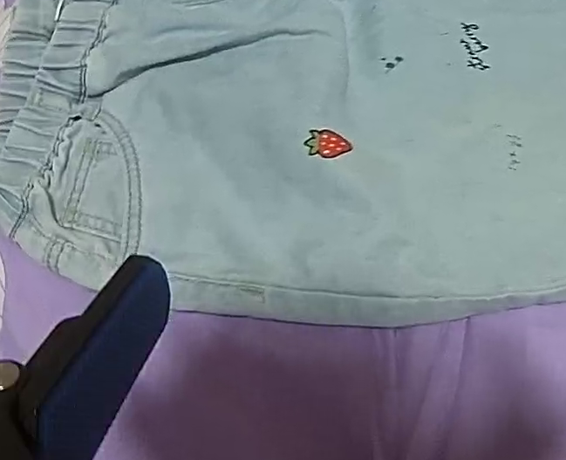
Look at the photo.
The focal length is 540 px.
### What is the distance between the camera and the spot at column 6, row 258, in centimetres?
roughly 22.5 cm

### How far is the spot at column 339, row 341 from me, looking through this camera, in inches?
roughly 7.9 in

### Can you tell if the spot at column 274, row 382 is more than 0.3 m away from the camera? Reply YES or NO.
NO

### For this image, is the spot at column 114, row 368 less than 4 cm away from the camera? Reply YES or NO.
NO

